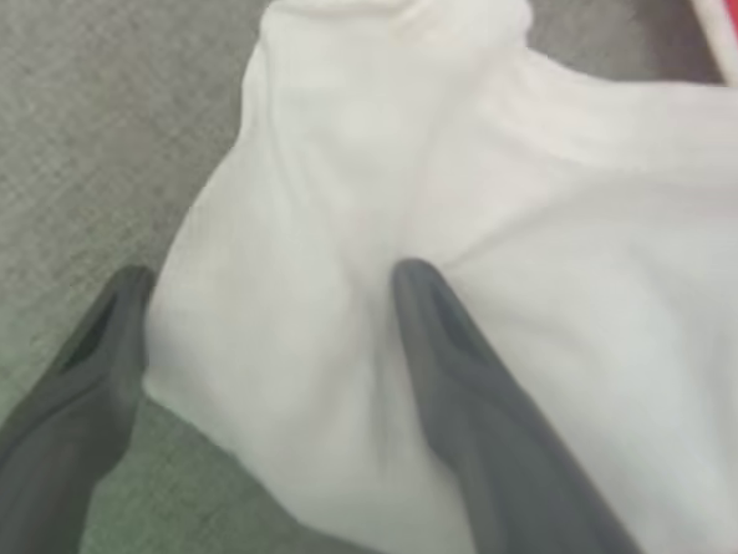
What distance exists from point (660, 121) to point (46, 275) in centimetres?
11.3

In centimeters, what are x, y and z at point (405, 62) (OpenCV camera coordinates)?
(0.6, -3.9, 11.0)

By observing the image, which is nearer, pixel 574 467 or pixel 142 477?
pixel 574 467

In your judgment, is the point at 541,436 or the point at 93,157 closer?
the point at 541,436

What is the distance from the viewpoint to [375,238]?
0.106m

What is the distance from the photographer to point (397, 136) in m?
0.108

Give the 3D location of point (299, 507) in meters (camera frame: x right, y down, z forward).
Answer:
(-0.012, 0.037, 0.101)

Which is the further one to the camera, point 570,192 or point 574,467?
point 570,192

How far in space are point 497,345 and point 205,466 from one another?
0.052 metres

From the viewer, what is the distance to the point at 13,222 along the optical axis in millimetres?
101

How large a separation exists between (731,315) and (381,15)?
0.076m

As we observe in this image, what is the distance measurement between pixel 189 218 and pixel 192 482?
0.045m

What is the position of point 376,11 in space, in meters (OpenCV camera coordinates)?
(0.001, -0.050, 0.113)

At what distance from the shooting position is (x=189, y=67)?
0.363 feet

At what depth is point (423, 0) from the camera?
114 mm

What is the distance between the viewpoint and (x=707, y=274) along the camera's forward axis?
0.096 m

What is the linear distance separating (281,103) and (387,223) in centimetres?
2.9

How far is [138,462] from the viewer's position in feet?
0.326

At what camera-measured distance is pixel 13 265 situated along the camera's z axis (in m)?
0.100

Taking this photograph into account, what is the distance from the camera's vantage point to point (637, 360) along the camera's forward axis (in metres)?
0.093

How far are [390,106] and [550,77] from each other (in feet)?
0.108
